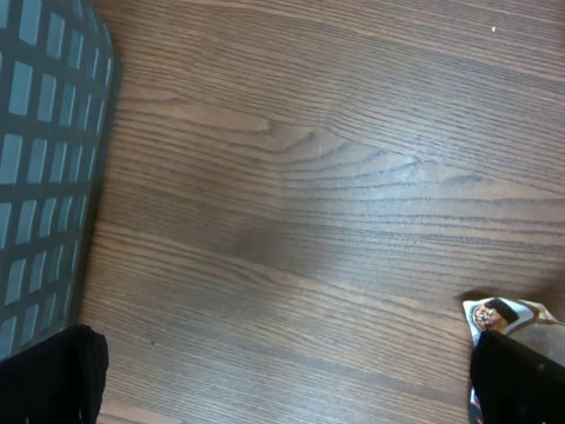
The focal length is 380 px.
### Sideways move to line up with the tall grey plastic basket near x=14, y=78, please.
13.7 centimetres left, roughly.

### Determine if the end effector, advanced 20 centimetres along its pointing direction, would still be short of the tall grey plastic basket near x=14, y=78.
No.

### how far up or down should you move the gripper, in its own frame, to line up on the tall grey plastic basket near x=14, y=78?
It's 4.9 centimetres up in the gripper's frame.

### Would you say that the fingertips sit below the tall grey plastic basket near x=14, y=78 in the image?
Yes.

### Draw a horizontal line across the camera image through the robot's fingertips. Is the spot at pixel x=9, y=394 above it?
No.

